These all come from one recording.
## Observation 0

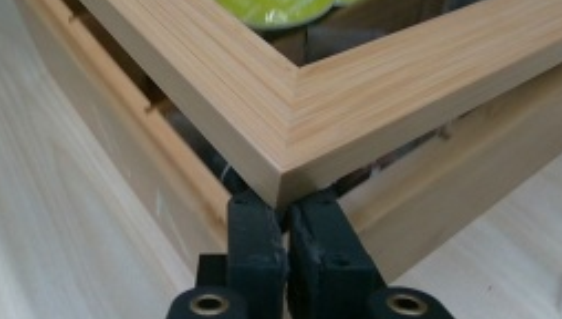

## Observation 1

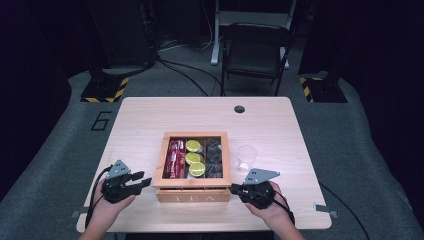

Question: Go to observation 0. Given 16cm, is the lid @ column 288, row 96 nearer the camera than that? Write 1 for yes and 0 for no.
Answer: 1

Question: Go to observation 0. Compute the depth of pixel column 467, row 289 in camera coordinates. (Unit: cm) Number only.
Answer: 20.4

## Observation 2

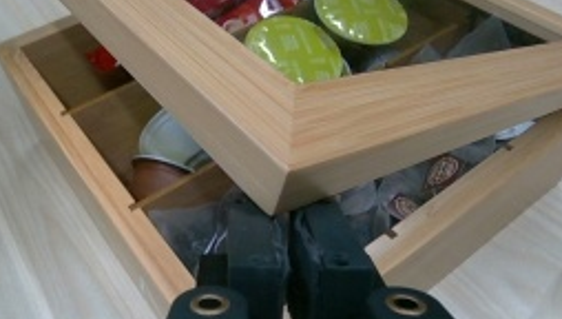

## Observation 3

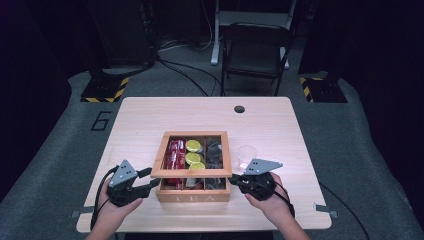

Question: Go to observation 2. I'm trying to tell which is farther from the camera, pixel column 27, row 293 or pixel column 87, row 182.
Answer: pixel column 27, row 293

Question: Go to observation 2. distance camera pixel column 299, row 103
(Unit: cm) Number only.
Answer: 10.9

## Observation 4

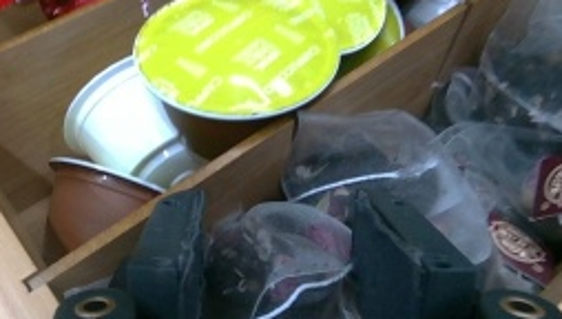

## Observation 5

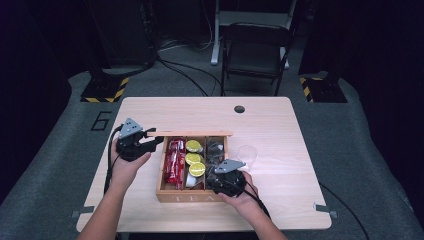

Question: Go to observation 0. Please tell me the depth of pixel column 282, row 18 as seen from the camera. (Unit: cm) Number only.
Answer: 18.6

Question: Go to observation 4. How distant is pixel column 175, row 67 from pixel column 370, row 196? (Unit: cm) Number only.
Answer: 5.7

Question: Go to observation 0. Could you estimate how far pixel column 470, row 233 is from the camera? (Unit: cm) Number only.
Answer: 22.2

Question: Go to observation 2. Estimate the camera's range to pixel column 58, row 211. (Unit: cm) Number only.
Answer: 27.1

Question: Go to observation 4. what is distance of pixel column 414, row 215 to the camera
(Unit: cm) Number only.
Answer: 8.7

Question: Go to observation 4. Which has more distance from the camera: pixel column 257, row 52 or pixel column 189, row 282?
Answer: pixel column 257, row 52

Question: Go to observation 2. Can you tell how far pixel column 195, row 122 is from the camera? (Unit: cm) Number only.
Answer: 11.1

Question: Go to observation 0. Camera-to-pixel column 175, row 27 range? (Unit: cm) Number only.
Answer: 14.0

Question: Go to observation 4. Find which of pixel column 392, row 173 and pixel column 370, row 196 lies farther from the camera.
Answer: pixel column 392, row 173

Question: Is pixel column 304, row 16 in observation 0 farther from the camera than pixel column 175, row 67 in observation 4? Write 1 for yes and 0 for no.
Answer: 1

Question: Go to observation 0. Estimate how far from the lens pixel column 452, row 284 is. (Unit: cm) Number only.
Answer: 20.6

